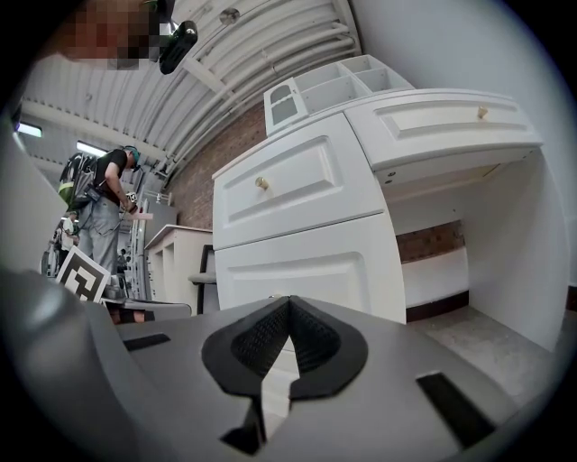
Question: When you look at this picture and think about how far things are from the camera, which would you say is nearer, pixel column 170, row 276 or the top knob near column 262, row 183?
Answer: the top knob near column 262, row 183

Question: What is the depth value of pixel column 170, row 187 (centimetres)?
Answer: 263.7 centimetres

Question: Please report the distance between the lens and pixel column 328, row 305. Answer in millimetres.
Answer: 89 millimetres

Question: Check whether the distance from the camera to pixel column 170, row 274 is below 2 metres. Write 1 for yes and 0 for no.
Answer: 1

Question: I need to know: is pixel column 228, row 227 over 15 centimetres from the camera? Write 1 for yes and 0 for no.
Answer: 1

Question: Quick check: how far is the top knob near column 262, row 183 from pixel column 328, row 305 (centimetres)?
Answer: 23.5 centimetres

